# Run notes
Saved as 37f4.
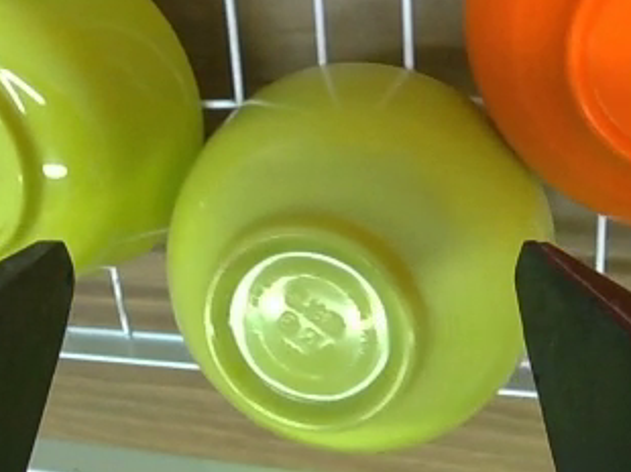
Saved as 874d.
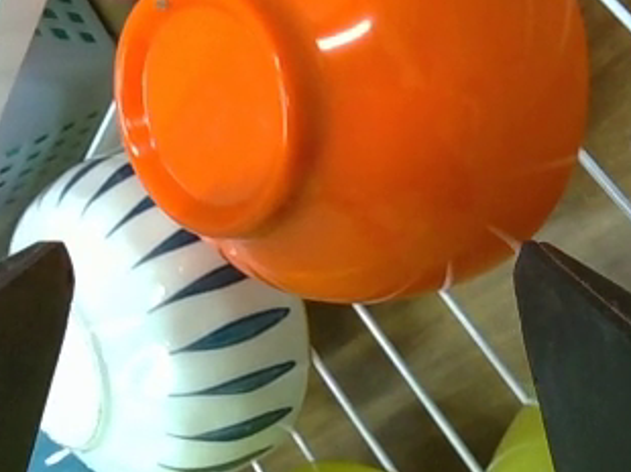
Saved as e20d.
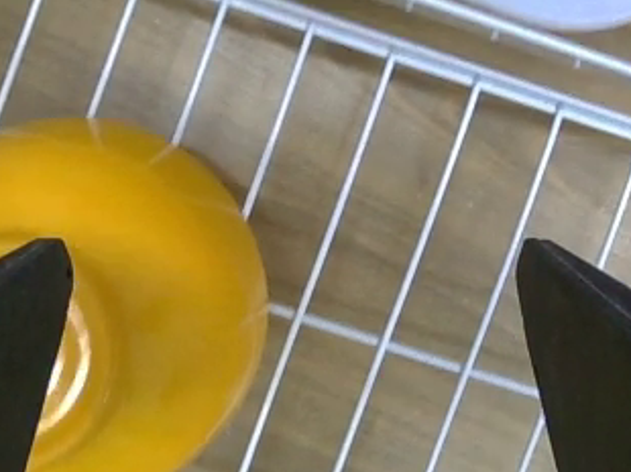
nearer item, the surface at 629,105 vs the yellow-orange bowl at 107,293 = The yellow-orange bowl at 107,293
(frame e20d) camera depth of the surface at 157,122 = 0.277 metres
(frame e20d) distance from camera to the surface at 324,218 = 0.282 metres
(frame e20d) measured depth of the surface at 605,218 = 0.284 metres
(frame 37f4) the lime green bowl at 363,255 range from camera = 0.178 metres
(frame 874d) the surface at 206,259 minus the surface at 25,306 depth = 0.084 metres
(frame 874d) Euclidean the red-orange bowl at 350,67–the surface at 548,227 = 0.110 metres
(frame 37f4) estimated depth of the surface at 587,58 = 0.149 metres
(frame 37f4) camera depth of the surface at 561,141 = 0.170 metres
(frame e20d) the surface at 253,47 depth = 0.274 metres
